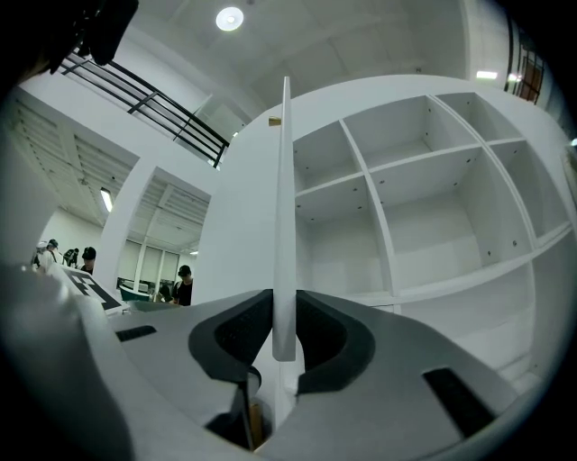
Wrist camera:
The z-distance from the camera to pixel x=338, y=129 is 19.0 inches.
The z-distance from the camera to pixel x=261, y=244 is 30.6 inches.
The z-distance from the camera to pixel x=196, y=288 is 43.8 inches.
